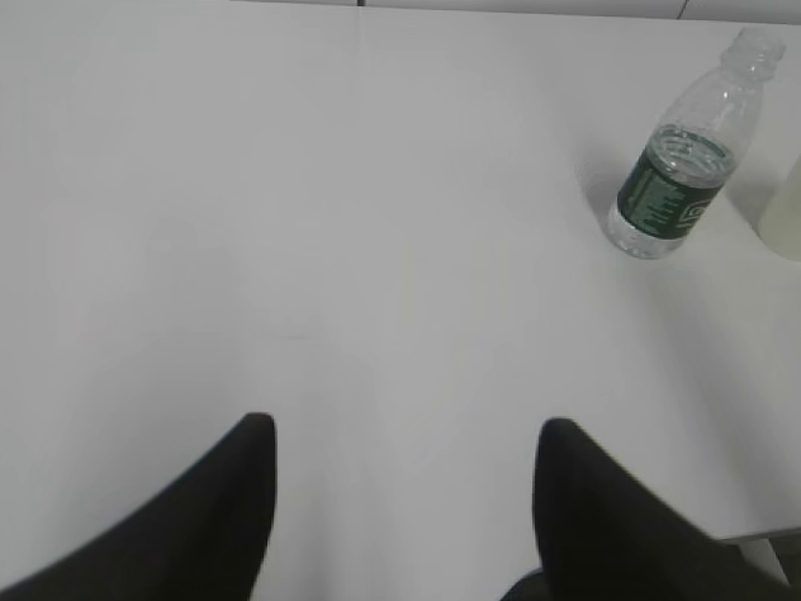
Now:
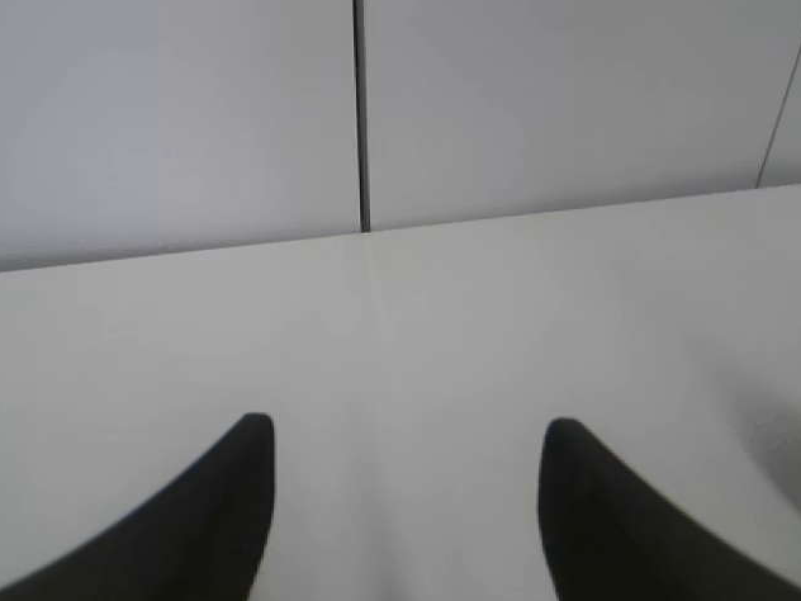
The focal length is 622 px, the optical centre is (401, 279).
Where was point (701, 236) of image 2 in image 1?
[615, 56]
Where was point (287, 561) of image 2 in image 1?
[299, 199]
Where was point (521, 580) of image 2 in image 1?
[427, 225]
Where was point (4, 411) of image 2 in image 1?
[117, 100]
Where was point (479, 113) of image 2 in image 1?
out of view
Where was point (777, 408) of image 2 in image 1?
[609, 168]
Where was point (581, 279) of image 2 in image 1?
[516, 74]
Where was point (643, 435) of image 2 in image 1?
[520, 171]
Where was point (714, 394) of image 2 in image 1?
[574, 156]
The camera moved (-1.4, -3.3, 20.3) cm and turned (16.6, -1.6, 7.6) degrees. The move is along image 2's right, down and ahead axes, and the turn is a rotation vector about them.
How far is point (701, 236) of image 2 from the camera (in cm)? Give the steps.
Same point in image 1: (615, 56)
Lens distortion: small
With the camera's turn undone = (615, 56) rotated by (-16.6, 1.6, -7.6) degrees = (602, 218)
Shift in x = 602 - 701 = -99 px
Pixels from centre = 602 - 401 = 201 px
Depth = (focal length * move right - pixels from centre * move ahead) / shift = (622 * (-1.4) - 201 * 20.3) / (-99) = (-870.8 - 4080.3) / (-99) = -4951.1 / (-99) = 50.0 cm
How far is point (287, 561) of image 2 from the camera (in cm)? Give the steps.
Same point in image 1: (299, 199)
Lens distortion: small
With the camera's turn undone = (299, 199) rotated by (-16.6, 1.6, -7.6) degrees = (318, 393)
Shift in y = 393 - 561 = -168 px
Pixels from centre = 393 - 279 = 114 px
Depth = (focal length * move down - pixels from centre * move ahead) / shift = (622 * (-3.3) - 114 * 20.3) / (-168) = (-2052.6 - 2314.2) / (-168) = -4366.8 / (-168) = 26.0 cm
